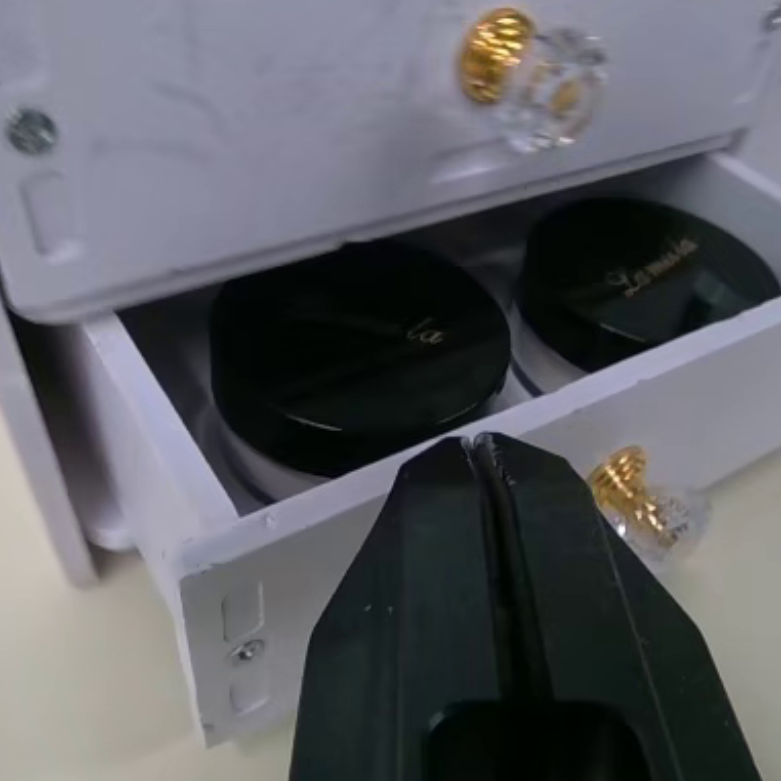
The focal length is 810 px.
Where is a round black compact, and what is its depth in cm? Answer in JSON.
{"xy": [357, 351], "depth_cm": 14.4}
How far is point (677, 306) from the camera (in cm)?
15.8
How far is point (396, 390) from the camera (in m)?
0.138
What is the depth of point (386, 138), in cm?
12.5
